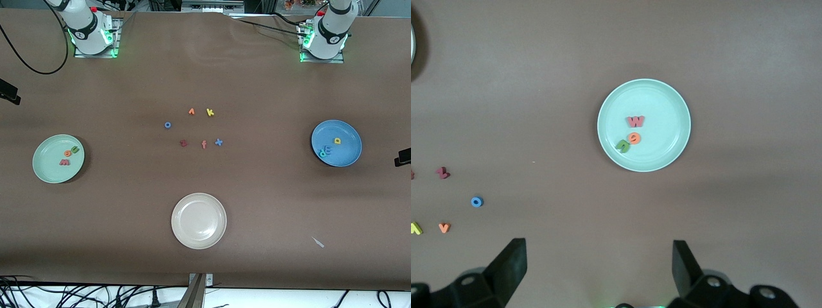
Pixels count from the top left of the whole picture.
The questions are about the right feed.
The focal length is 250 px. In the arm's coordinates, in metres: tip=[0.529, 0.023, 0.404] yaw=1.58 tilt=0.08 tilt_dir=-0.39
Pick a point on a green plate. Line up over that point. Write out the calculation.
Green plate: at (668, 106)
Where the gripper would land: (616, 147)
Gap right in the image ≈ 0.111 m
Gap up in the image ≈ 0.088 m
Image right, in the arm's axes = (cos(yaw), sin(yaw)) = (cos(1.58), sin(1.58)) = (-0.009, 1.000)
Image up, in the arm's axes = (-sin(yaw), cos(yaw)) = (-1.000, -0.009)
Move = gap right × image right + gap up × image up = 0.111 × (-0.009, 1.000) + 0.088 × (-1.000, -0.009) = (-0.089, 0.110) m
New position = tip + move = (0.529, 0.023) + (-0.089, 0.110) = (0.440, 0.133) m
Distance to move = √((-0.089)² + 0.110²) = 0.141 m
Lined up to begin with (within 0.02 m)? 0.141 ≥ 0.02, so no
